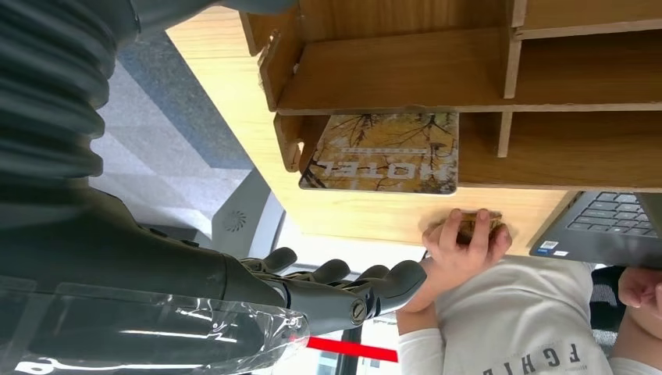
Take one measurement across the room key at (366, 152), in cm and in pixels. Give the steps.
Real size: about 5.5 cm
Edges: (314, 152), (457, 152)
Size in pixels = 457 - 314 = 143 px
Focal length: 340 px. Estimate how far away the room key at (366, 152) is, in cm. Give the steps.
Depth = focal length * real size / size in pixels = 340 * 5.5 / 143 = 13.1 cm
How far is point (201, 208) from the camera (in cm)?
285.0
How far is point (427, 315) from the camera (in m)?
0.737
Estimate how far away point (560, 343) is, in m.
0.665
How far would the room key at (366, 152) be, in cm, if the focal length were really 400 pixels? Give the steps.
Depth = focal length * real size / size in pixels = 400 * 5.5 / 143 = 15.4 cm
